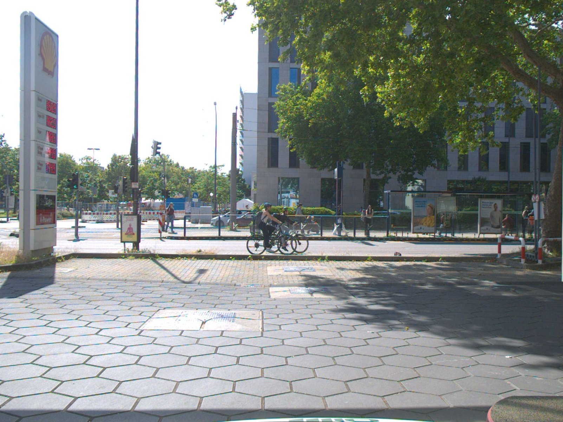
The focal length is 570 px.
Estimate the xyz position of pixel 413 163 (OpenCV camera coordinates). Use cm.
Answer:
(1310, -452, 5599)

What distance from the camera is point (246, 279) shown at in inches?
498

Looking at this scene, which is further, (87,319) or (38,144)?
(38,144)

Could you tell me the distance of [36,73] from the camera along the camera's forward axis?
1483 centimetres

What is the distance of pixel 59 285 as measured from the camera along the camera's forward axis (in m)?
11.0

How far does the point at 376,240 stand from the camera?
97.2 feet

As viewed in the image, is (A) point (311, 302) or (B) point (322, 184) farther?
(B) point (322, 184)

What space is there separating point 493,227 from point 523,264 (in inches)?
668

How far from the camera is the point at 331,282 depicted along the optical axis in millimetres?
12219

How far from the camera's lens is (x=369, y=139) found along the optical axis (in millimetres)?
54693

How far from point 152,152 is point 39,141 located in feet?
104

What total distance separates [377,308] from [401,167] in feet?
157

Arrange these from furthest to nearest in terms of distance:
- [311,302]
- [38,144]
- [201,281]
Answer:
[38,144]
[201,281]
[311,302]

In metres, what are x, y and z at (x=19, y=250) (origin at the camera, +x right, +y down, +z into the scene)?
(-6.44, 0.93, 14.27)

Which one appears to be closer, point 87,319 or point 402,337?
point 402,337

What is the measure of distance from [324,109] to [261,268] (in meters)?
36.0

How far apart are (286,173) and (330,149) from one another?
13974mm

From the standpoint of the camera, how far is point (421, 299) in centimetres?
992

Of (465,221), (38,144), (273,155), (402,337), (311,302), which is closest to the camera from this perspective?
(402,337)

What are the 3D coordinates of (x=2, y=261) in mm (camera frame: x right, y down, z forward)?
(-6361, 1107, 13251)

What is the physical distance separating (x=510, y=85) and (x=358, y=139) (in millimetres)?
23064

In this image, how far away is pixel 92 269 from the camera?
13.4 m

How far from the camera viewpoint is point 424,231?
100 ft
